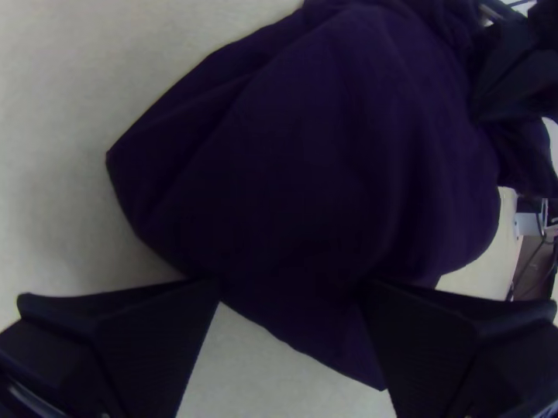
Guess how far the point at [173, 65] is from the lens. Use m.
0.088 m

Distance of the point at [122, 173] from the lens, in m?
0.079 m

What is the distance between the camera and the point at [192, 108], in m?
0.084 m

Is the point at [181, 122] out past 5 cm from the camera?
Yes

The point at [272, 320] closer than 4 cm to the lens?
No

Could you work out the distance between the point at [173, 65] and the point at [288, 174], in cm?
6.3 cm

